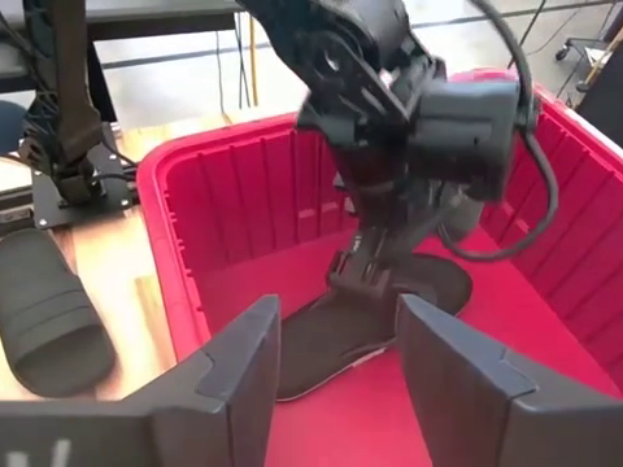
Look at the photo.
What's the camera's distance to point (174, 60)? [meters]
about 2.55 metres
quick q: point (66, 261) farther from cam than point (438, 31)? Yes or no?
no
Point (610, 127) — depth? [meters]
about 1.97 metres
What's the z-distance of point (251, 326) from the camera? [meters]
about 0.08 metres
How much more distant than point (349, 276) is point (615, 60)? [meters]
about 1.46 metres
